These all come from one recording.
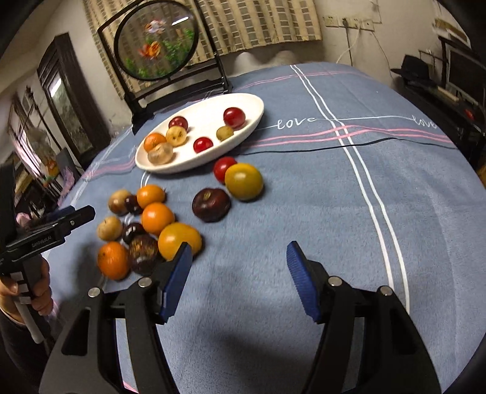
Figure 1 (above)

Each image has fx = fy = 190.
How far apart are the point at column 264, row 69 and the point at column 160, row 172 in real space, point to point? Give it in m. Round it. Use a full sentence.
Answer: Taking depth into account, the point at column 264, row 69 and the point at column 160, row 172 are 0.58 m apart.
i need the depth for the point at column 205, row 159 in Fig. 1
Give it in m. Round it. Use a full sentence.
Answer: Looking through the camera, the point at column 205, row 159 in Fig. 1 is about 0.24 m away.
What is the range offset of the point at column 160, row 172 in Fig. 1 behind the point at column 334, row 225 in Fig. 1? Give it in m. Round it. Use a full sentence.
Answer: Depth-wise, the point at column 160, row 172 in Fig. 1 exceeds the point at column 334, row 225 in Fig. 1 by 0.11 m.
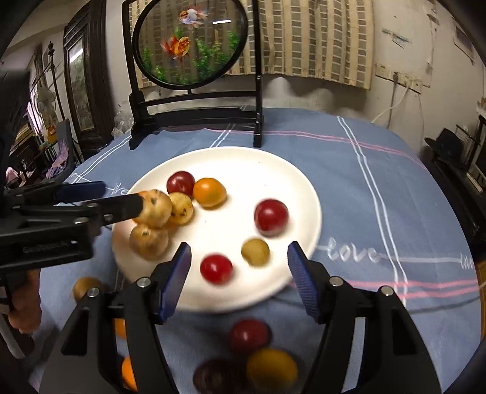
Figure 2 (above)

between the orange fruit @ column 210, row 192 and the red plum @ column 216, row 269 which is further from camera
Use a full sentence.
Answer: Looking at the orange fruit @ column 210, row 192 and the red plum @ column 216, row 269, the one further back is the orange fruit.
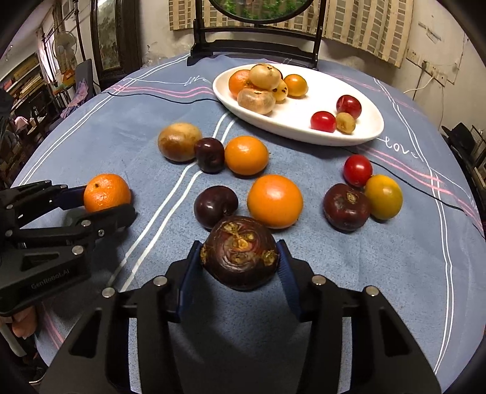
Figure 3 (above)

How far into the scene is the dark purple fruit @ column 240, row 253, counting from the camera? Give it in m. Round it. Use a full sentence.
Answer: The distance from the camera to the dark purple fruit @ column 240, row 253 is 0.10 m.
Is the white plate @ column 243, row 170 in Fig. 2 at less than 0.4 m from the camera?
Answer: yes
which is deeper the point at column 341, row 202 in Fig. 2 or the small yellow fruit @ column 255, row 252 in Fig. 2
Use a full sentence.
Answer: Between the point at column 341, row 202 in Fig. 2 and the small yellow fruit @ column 255, row 252 in Fig. 2, the greater distance from the camera belongs to the point at column 341, row 202 in Fig. 2.
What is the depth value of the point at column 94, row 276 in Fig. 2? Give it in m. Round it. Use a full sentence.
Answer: The point at column 94, row 276 in Fig. 2 lies at roughly 0.17 m from the camera.
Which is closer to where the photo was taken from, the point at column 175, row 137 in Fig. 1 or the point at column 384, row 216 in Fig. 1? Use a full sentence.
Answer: Between the point at column 175, row 137 in Fig. 1 and the point at column 384, row 216 in Fig. 1, the one more in the foreground is the point at column 384, row 216 in Fig. 1.
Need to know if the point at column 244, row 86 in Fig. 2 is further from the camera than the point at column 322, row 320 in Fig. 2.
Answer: yes
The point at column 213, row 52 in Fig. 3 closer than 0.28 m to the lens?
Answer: no
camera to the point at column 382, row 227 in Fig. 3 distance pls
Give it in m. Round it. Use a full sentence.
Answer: The point at column 382, row 227 in Fig. 3 appears at a camera distance of 0.13 m.
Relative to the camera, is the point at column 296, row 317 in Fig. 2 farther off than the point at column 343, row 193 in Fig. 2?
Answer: no
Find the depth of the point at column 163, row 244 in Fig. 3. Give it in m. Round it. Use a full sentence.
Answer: The estimated depth of the point at column 163, row 244 in Fig. 3 from the camera is 0.13 m.
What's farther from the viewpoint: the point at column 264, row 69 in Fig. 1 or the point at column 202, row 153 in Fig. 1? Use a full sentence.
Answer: In terms of distance to the camera, between the point at column 264, row 69 in Fig. 1 and the point at column 202, row 153 in Fig. 1 the larger belongs to the point at column 264, row 69 in Fig. 1.
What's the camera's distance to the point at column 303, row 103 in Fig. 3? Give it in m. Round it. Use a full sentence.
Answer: The point at column 303, row 103 in Fig. 3 appears at a camera distance of 0.25 m.
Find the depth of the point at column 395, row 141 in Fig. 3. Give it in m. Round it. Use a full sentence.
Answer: The photo places the point at column 395, row 141 in Fig. 3 at a depth of 0.21 m.
